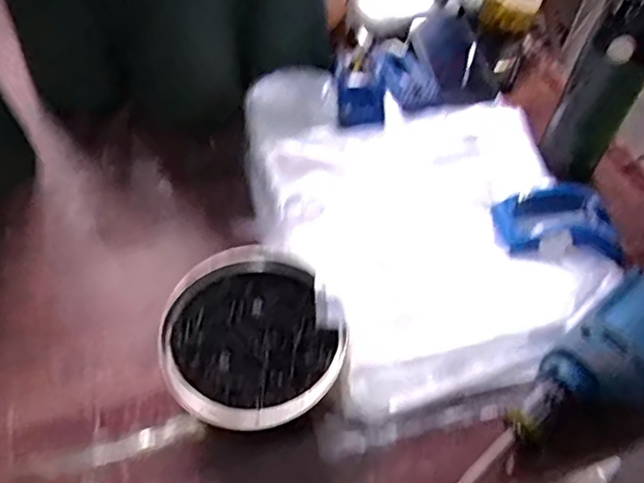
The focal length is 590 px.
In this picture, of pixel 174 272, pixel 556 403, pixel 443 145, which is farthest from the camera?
pixel 443 145

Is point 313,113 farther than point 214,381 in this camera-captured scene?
Yes

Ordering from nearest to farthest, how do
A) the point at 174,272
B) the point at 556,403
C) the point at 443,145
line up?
the point at 556,403 < the point at 174,272 < the point at 443,145

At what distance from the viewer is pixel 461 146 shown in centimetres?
65.8

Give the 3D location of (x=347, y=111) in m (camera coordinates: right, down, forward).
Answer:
(0.030, -0.157, 0.707)

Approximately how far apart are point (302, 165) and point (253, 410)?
0.862 ft

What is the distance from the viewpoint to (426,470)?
1.567 ft

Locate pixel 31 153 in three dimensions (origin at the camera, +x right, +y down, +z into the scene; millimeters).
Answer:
(-324, -98, 660)

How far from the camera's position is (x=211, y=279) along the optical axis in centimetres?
51.7

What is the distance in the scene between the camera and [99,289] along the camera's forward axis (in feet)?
1.87

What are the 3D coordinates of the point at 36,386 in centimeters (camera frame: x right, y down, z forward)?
(-24.6, 12.5, 51.1)

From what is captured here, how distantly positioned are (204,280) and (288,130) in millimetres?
241

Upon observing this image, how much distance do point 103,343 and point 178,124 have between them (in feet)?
0.93

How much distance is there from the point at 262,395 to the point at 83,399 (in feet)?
0.54

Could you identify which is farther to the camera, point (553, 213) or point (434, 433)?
point (553, 213)

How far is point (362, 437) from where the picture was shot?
0.49 meters

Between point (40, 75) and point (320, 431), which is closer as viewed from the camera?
point (320, 431)

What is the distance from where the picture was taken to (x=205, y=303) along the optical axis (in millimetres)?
505

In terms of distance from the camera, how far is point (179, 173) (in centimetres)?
70.0

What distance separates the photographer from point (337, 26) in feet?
2.70

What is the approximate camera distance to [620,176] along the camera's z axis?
0.68 metres

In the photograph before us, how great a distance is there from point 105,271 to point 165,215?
0.286 ft

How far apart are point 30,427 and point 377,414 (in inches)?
11.32
